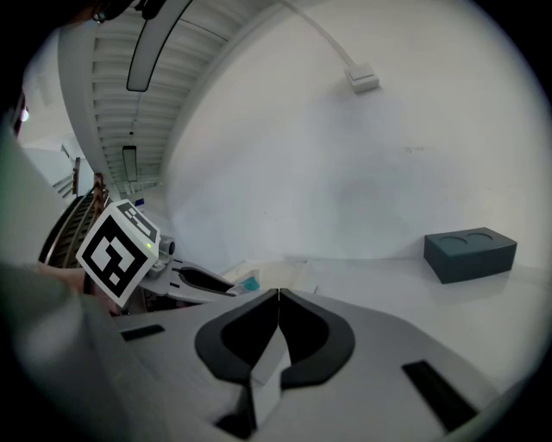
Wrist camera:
[INFO] the surface at (185, 158) depth estimate (cm): 110
[INFO] range to the surface at (361, 202) (cm): 36
[INFO] point-to-point distance the surface at (328, 236)–the surface at (310, 186) (cm): 19
